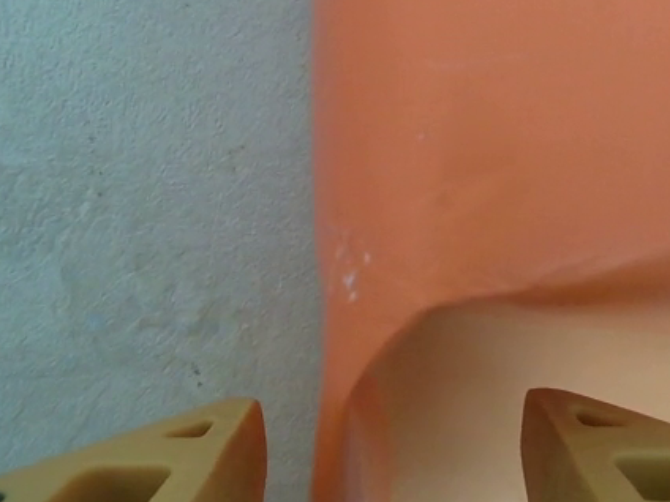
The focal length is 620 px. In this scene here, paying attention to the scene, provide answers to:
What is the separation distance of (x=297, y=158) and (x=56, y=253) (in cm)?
4.9

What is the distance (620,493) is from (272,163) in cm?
8.5

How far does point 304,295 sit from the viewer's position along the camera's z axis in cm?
12.4

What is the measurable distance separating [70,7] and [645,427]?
12.4cm

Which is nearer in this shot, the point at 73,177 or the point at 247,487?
the point at 247,487

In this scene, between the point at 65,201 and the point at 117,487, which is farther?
the point at 65,201

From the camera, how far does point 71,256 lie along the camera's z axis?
0.12m

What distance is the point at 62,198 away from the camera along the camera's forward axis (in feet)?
0.40

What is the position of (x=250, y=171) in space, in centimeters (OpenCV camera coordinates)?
(-1.7, -1.6, 12.3)

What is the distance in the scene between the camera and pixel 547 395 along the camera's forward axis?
87mm

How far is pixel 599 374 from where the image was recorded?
12.4cm

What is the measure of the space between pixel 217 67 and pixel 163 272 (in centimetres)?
4.2

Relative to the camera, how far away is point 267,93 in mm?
123

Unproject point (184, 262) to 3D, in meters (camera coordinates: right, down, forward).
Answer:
(-0.029, 0.002, 0.123)

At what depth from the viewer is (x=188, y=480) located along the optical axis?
71mm

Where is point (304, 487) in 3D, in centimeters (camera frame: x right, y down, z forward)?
(-0.6, 4.5, 12.4)

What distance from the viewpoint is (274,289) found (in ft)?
0.41

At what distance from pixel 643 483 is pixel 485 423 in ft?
0.17

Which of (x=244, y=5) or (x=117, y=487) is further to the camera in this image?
(x=244, y=5)

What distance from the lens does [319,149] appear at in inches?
4.86
